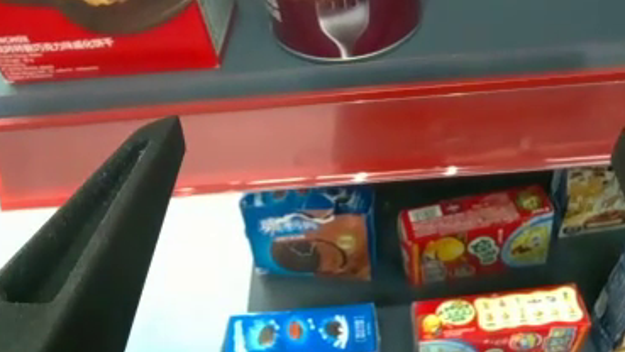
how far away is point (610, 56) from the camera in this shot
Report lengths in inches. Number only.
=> 8.2
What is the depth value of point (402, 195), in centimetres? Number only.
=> 52.9
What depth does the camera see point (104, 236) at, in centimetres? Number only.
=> 9.3
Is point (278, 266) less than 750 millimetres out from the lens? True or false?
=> true
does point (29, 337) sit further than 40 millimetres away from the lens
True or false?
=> true
